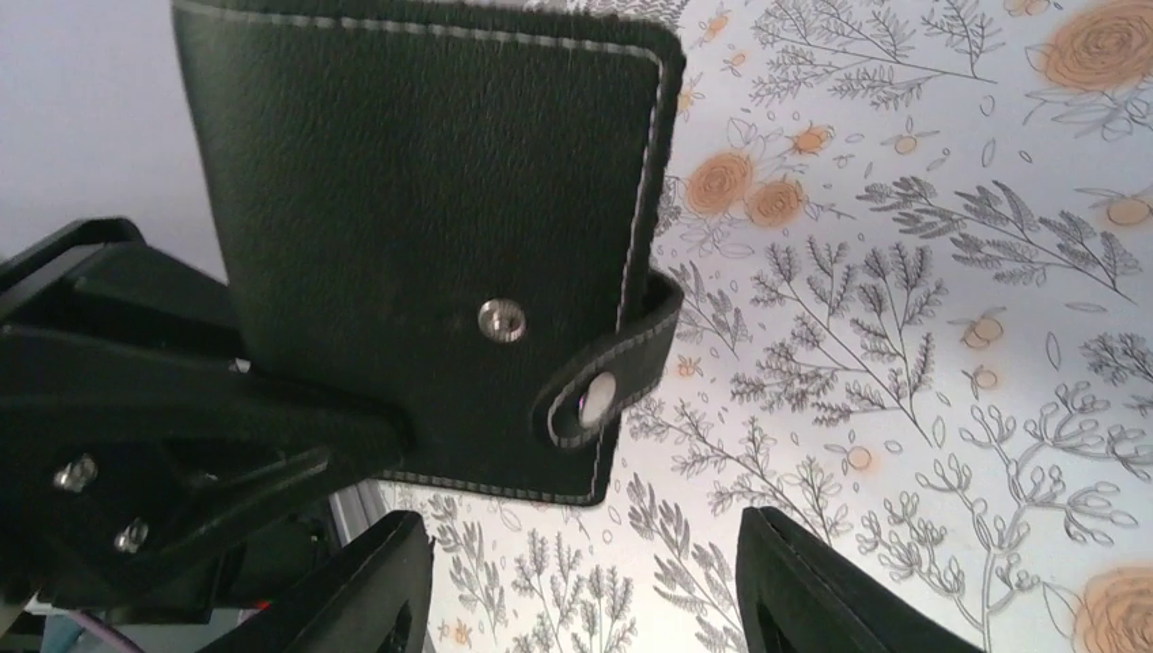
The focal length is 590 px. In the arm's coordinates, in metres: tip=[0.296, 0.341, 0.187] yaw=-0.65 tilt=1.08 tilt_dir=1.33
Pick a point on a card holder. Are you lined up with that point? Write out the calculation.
Card holder: at (434, 139)
Spot straight below the gripper: (877, 602)
Error right in the image ≈ 0.003 m
Error up in the image ≈ 0.052 m
Image right, in the arm's axes = (cos(yaw), sin(yaw)) = (cos(-0.65), sin(-0.65)) = (0.796, -0.605)
Image up, in the arm's axes = (-sin(yaw), cos(yaw)) = (0.605, 0.796)
Move = error right * image right + error up * image up = 0.003 * (0.796, -0.605) + 0.052 * (0.605, 0.796) = (0.034, 0.040) m
Goal = tip + move = (0.296, 0.341) + (0.034, 0.040) = (0.330, 0.381) m
Length of the move = sqrt(0.034^2 + 0.040^2) = 0.052 m
Lined up (within 0.02 m)? 0.052 >= 0.02, so no
